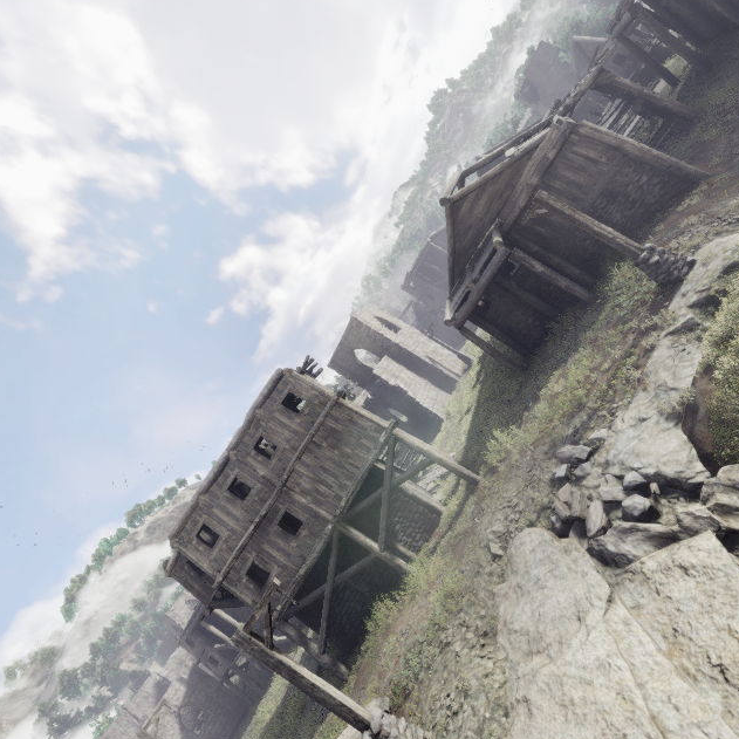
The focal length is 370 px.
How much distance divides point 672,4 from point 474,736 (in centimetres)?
3465

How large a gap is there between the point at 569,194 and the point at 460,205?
15.4ft

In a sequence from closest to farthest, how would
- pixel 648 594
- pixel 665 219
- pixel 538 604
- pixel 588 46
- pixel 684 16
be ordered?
1. pixel 648 594
2. pixel 538 604
3. pixel 665 219
4. pixel 684 16
5. pixel 588 46

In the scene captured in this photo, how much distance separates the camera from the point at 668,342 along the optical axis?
32.5 feet

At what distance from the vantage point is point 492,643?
891cm

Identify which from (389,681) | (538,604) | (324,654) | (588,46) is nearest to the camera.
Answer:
(538,604)

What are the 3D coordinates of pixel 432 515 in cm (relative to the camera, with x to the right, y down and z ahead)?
(309, 713, 1830)

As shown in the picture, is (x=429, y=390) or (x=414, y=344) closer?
(x=429, y=390)

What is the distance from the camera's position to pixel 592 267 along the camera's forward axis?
17190 millimetres

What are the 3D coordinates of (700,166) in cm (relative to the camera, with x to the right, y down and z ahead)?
(1307, -799, 1467)

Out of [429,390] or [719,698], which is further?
[429,390]

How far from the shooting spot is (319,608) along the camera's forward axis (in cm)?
1774

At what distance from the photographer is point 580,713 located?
5647mm

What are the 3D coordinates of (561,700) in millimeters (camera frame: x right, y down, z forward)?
(3113, 5366, 6082)

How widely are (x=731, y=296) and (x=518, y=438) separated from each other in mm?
8373

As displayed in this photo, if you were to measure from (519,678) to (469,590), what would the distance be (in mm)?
4378

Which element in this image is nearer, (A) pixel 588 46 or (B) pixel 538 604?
(B) pixel 538 604

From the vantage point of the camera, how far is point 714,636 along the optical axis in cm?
543

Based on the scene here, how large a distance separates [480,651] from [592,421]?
6.69 metres

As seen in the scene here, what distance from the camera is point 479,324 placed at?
20582mm

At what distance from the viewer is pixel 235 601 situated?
708 inches

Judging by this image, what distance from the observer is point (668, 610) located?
6.28 m

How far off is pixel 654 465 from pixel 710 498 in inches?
55.2
